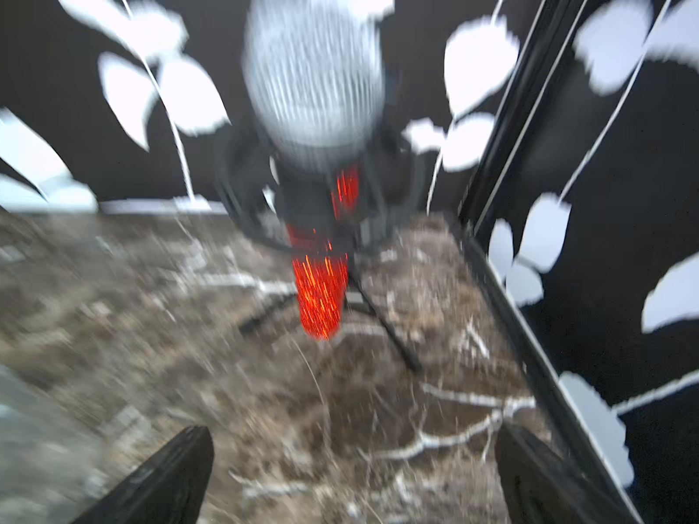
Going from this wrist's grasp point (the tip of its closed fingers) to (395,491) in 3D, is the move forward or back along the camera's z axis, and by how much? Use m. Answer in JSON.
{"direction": "forward", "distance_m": 0.142}

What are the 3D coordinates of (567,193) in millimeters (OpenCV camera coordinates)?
(265, -78, 359)

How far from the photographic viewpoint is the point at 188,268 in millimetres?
372

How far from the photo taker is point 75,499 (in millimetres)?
212

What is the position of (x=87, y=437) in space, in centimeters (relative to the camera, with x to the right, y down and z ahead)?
(-21.7, 13.6, 23.9)

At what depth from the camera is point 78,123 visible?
1.268 ft

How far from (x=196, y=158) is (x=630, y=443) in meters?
0.610

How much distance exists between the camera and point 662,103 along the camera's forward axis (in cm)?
26.2

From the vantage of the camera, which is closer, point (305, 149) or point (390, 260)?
point (305, 149)

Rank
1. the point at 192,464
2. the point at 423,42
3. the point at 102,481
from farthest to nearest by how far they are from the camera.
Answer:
the point at 423,42 > the point at 102,481 > the point at 192,464

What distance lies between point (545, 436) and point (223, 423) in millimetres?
300

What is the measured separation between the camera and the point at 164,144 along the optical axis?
1.366 ft

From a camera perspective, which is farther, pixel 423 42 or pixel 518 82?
pixel 518 82

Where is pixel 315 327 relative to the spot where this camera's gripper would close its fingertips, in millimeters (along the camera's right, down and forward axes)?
(-31, 2, 166)

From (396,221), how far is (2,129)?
0.548m

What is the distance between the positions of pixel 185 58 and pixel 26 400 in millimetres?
364

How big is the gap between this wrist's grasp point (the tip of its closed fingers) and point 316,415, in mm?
195

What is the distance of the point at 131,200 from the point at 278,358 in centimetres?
36.3

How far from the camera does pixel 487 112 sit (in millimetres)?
435

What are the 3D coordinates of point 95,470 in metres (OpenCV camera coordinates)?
(-0.199, 0.152, 0.225)

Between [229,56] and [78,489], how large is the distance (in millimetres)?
419

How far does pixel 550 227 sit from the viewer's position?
15.17 inches

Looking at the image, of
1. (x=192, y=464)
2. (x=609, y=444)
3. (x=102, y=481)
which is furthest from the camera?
(x=609, y=444)

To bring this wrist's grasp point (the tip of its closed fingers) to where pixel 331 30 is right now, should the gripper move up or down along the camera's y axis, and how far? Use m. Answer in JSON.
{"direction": "up", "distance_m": 0.123}

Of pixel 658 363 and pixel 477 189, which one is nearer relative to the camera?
pixel 658 363

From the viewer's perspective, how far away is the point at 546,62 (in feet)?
1.223

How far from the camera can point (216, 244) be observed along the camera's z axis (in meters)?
0.406
